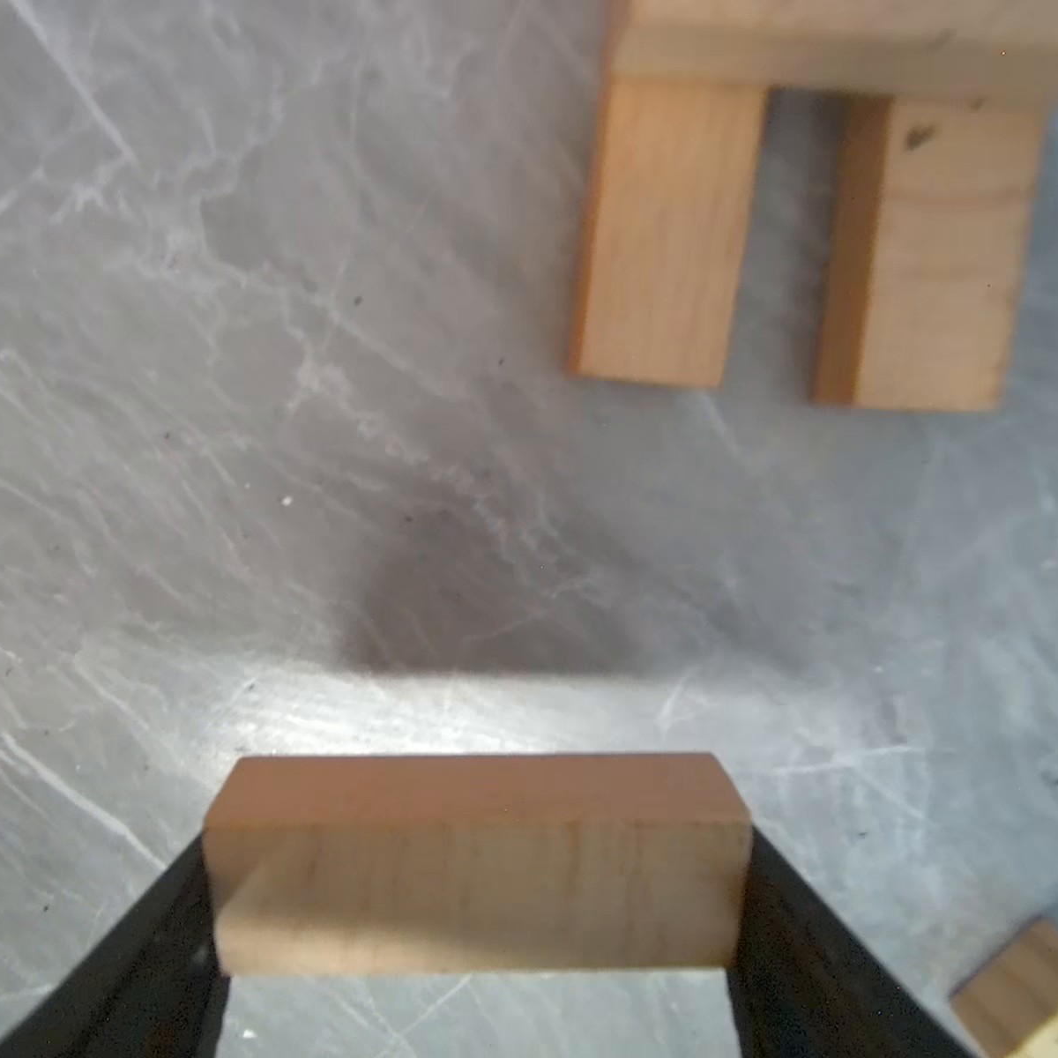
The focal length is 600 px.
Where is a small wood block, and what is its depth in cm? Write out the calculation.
Position in the image: (383, 865)
Edge pixels: (207, 867), (748, 862)
Size in pixels = sqrt((748 - 207)^2 + (867 - 862)^2) = 541 px
Real size: about 7.5 cm
Depth = focal length * real size / size in pixels = 600 * 7.5 / 541 = 8.3 cm
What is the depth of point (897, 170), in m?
0.094
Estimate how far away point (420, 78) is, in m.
0.106
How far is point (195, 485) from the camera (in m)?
0.119
